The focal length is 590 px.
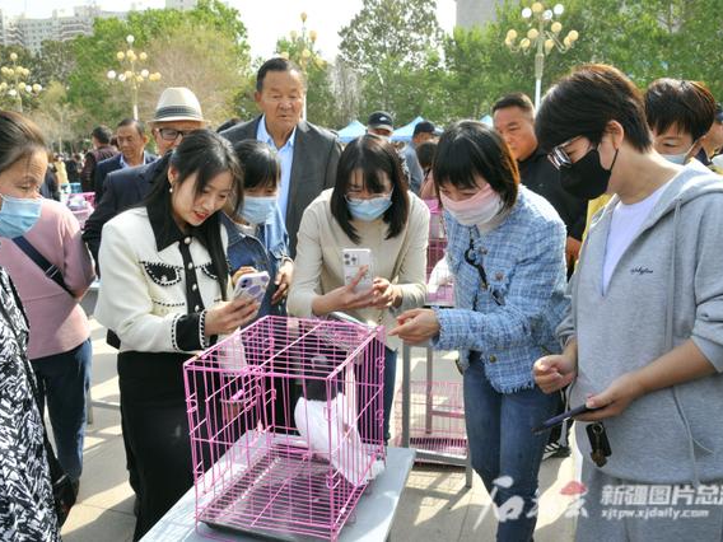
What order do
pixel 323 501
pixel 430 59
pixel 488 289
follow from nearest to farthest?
pixel 323 501 < pixel 488 289 < pixel 430 59

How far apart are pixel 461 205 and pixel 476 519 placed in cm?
179

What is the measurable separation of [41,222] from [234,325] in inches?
54.1

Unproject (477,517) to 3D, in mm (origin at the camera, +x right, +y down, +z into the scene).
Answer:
(587, 1243, 2970)

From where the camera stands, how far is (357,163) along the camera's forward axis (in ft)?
7.78

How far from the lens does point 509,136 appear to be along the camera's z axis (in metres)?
3.38

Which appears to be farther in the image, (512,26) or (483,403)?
(512,26)

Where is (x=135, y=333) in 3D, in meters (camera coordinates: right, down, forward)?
(-0.72, 0.20, 1.85)

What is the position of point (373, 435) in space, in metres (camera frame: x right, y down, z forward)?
(0.04, 0.52, 1.87)

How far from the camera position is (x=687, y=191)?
4.53 ft

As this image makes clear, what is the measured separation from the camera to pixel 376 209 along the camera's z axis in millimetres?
2412

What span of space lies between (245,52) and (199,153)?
4243 centimetres

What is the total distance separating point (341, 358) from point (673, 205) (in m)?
0.94

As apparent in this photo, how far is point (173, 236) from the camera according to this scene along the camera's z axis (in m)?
1.96

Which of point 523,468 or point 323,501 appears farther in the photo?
point 523,468

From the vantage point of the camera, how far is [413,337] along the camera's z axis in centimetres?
187

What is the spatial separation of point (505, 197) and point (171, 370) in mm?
1264

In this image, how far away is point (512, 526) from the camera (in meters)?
2.04

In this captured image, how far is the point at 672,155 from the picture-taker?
2521mm

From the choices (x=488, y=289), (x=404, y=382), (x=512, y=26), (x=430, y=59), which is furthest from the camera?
(x=430, y=59)

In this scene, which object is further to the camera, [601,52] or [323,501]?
[601,52]

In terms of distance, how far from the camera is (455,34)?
104 ft

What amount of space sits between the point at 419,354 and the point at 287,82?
2883mm
